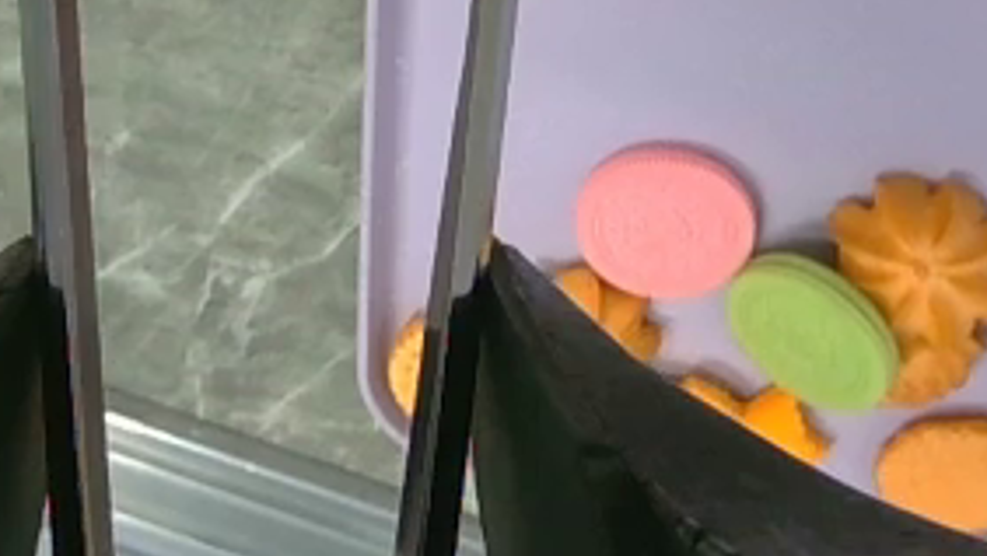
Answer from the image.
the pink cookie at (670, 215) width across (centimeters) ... 4.3
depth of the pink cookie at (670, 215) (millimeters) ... 343
